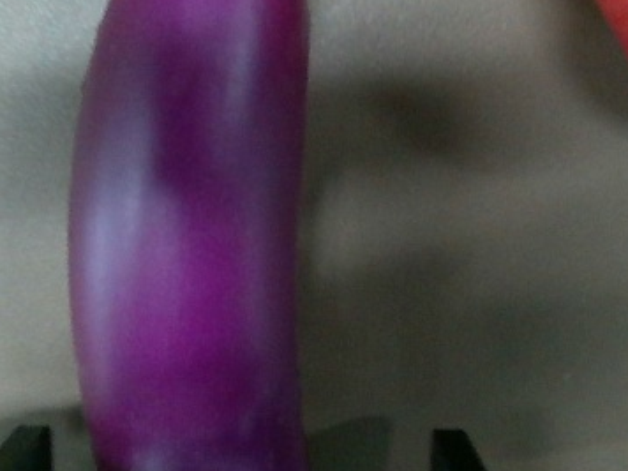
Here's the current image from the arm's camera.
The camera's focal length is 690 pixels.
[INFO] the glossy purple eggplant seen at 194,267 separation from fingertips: 2.9 in
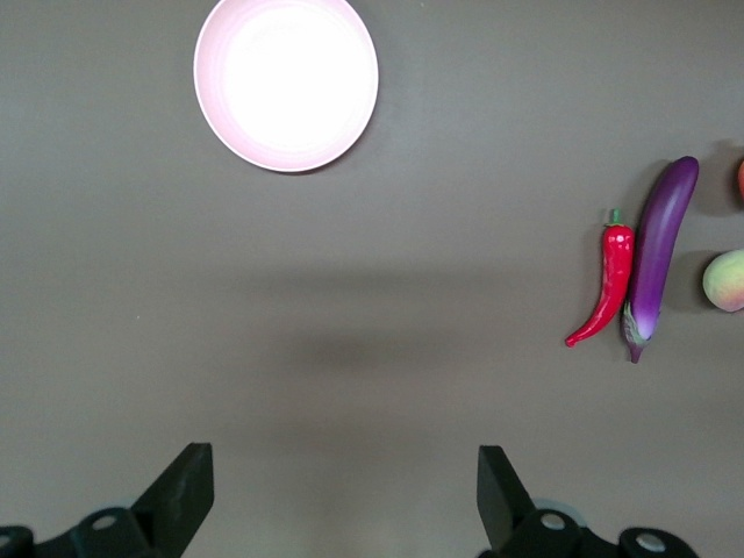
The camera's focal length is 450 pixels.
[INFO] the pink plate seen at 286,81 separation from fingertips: 17.6 in
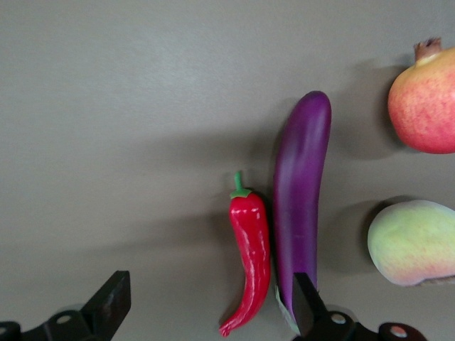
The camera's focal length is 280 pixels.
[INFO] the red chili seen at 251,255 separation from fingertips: 3.5 in
